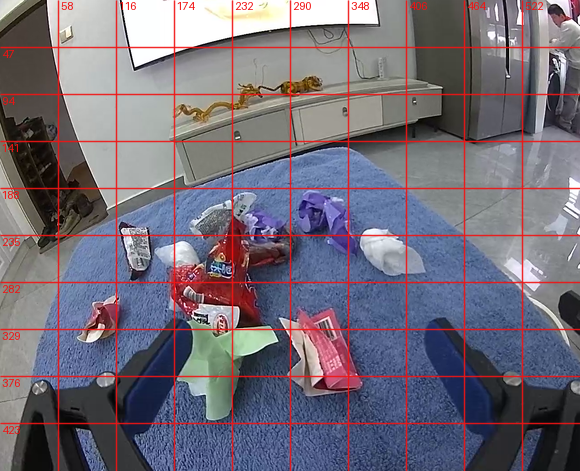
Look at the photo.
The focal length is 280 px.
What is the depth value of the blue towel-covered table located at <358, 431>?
approximately 141 mm

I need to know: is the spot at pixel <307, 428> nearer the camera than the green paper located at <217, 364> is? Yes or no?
yes

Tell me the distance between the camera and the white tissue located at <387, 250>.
approximately 228 mm

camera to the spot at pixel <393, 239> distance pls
approximately 228 mm

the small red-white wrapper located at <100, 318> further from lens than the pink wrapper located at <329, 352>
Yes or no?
yes

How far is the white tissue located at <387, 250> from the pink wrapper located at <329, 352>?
approximately 103 mm

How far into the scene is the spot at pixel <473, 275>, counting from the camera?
approximately 214 mm

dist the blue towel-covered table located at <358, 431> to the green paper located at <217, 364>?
approximately 105 mm

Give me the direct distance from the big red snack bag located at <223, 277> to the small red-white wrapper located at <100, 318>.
approximately 163 mm

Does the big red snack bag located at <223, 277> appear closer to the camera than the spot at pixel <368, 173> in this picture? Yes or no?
yes

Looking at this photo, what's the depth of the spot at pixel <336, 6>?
approximately 1229 mm

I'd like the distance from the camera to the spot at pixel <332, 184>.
approximately 382 mm

